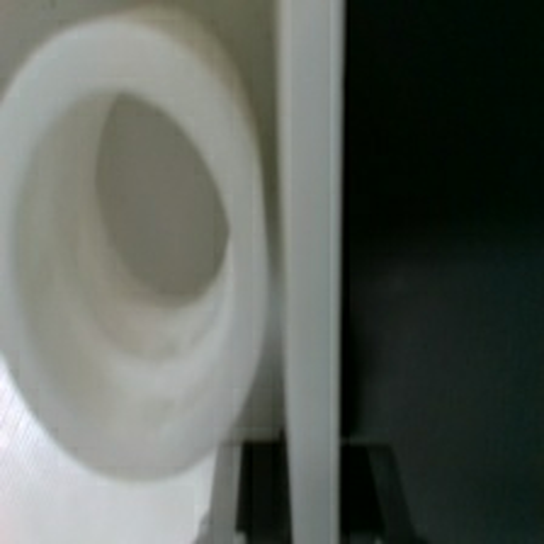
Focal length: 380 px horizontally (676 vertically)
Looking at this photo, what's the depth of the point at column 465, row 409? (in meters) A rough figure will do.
0.09 meters
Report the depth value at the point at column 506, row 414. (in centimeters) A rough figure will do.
9 centimeters
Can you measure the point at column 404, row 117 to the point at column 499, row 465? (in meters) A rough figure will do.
0.06 meters
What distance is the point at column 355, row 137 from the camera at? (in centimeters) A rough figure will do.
8 centimeters
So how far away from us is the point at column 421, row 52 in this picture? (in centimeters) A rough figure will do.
7 centimeters
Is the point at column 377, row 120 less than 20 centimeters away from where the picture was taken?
yep
